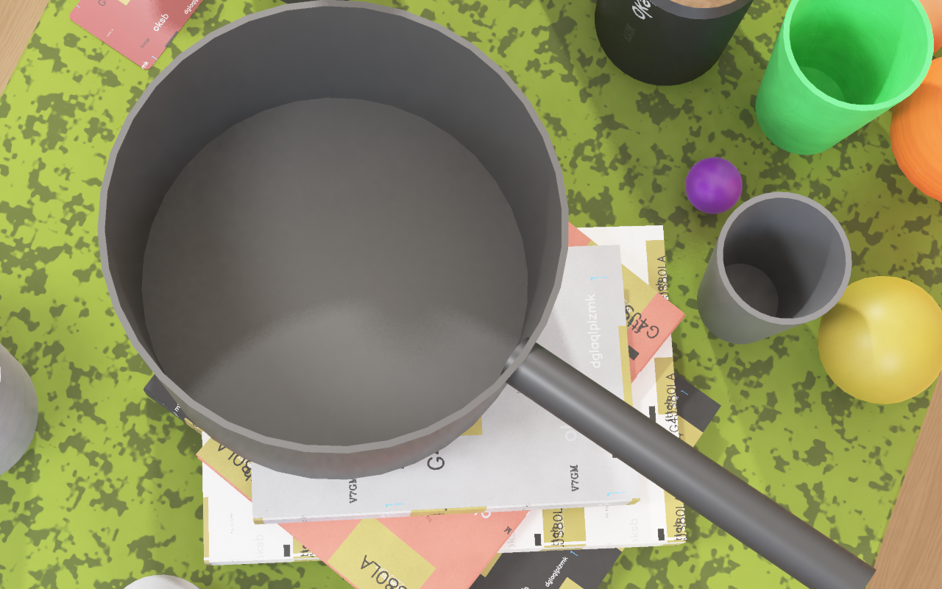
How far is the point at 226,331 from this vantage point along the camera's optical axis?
0.83 meters

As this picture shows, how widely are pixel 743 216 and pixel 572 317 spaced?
99 mm

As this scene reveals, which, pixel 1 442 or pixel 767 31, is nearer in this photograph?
pixel 1 442

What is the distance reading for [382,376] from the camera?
833mm

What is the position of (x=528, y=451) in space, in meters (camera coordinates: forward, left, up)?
(0.834, -0.028, -0.076)

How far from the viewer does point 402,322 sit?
33.06 inches

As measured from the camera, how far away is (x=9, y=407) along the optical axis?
82.0 centimetres

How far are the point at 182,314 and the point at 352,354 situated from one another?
8.4cm

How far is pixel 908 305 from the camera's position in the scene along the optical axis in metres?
0.87

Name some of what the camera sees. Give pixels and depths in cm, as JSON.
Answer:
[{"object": "pot", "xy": [371, 261], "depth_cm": 84.6}, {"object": "cup", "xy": [842, 67], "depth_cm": 94.7}]

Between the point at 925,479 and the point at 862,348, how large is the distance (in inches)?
30.19

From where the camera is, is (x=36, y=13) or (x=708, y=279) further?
(x=36, y=13)

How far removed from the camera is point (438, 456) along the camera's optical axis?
2.725ft

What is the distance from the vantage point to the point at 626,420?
71.5 cm

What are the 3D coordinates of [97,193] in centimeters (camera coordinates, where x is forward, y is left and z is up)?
(92.1, 19.9, 5.4)

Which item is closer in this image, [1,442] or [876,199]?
[1,442]

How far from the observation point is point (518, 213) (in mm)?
844

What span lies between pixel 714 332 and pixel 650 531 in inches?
4.80
